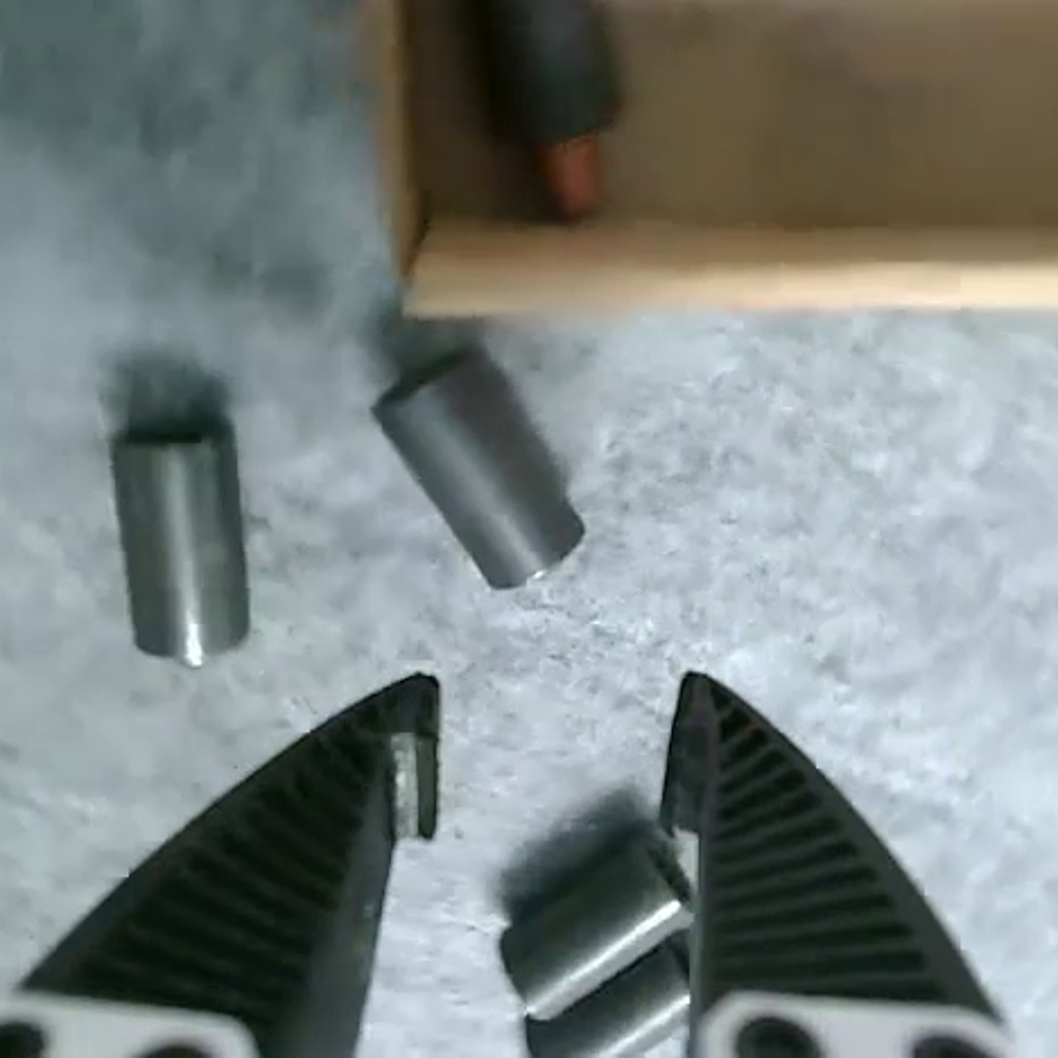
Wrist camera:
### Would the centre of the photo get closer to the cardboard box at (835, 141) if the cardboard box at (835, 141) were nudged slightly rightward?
No.

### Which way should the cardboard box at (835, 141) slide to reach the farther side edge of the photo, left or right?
Left.

